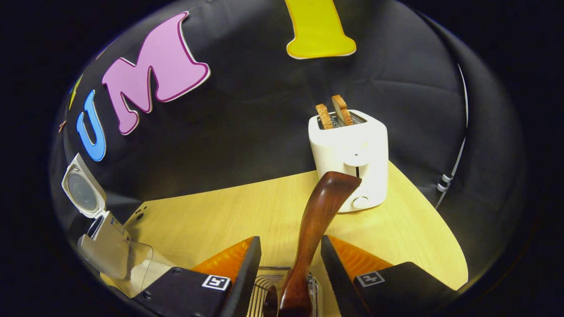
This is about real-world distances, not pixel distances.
point [247, 234] to point [247, 255] straight line - 22.8 centimeters
range to point [191, 171] - 45.4 centimeters
depth at point [274, 200] - 39.5 centimeters
